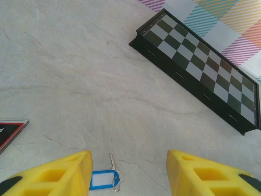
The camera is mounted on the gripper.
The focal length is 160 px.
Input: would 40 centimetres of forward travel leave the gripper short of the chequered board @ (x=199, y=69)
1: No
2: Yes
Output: 1
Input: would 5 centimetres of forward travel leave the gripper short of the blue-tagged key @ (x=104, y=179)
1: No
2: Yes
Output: 2
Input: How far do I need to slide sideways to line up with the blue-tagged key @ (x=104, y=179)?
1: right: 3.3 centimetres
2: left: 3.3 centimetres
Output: 2
